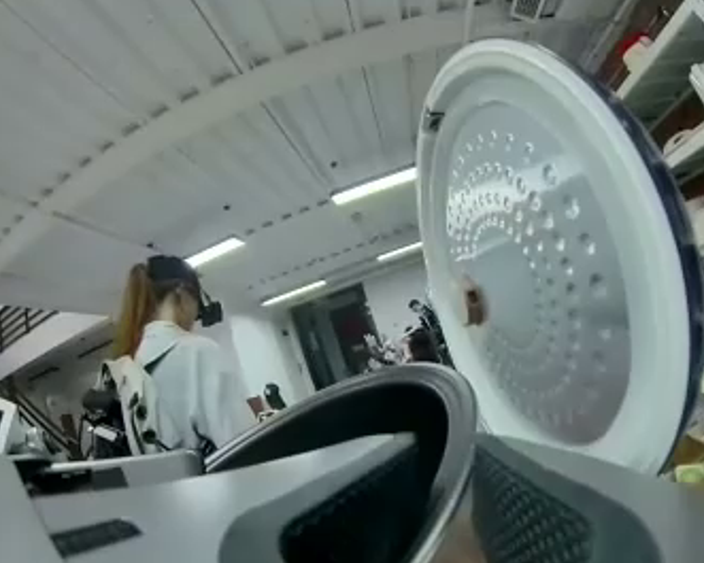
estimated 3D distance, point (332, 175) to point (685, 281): 11.1 feet
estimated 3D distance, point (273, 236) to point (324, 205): 2.8 feet
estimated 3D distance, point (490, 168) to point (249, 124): 8.1 feet
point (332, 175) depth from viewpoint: 10.6 feet
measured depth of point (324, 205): 12.3 feet
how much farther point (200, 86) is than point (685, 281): 5.8 feet
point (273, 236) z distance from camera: 13.7 feet
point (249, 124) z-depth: 7.4 feet
